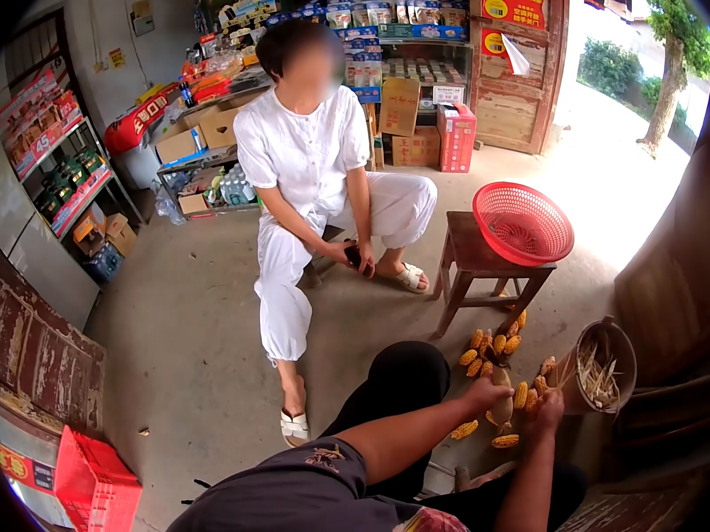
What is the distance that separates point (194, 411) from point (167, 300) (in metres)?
0.707

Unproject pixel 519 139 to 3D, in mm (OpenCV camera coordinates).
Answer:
(1440, -1109, 1891)

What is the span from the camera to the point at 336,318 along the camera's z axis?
114.8cm

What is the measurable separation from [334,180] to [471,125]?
3.684 ft

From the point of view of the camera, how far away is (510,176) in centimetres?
182.7

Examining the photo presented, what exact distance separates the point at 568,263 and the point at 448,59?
1.914 m

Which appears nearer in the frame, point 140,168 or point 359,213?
point 359,213

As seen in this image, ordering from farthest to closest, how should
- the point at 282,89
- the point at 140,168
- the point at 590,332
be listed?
the point at 140,168 > the point at 590,332 > the point at 282,89

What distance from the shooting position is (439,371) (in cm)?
46.8

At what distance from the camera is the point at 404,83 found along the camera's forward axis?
1339mm

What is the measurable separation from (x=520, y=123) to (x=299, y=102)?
199.5cm

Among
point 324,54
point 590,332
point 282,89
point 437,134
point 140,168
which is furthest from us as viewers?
point 140,168

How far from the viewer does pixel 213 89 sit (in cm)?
126.2

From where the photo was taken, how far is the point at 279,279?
2.510ft

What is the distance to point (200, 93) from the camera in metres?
1.291

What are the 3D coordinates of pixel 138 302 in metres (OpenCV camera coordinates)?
(-1.355, 0.241, 1.307)

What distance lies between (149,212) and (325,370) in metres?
2.193

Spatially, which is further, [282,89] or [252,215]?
[252,215]

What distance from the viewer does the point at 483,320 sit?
1.063 m

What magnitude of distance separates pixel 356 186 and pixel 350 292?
1.583ft

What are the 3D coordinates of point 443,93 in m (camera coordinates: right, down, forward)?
(0.606, -1.189, 1.544)

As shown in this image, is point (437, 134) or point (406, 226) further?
point (437, 134)

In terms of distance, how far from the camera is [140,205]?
6.738 ft
